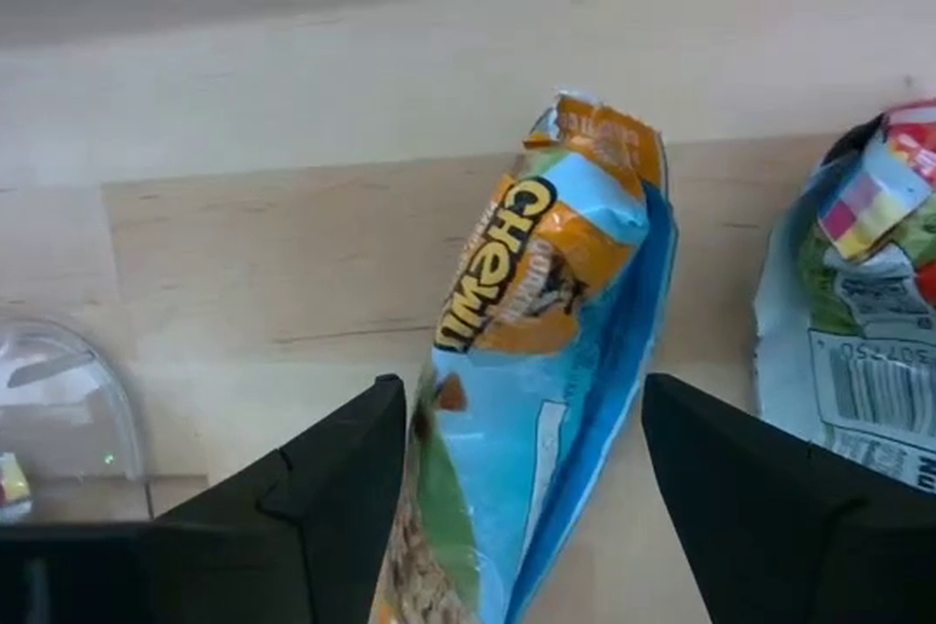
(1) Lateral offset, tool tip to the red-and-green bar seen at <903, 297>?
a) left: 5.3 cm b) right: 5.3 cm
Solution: b
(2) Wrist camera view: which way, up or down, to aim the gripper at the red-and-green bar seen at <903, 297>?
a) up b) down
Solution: a
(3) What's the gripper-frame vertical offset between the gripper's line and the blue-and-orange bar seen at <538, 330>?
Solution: up: 1.8 cm
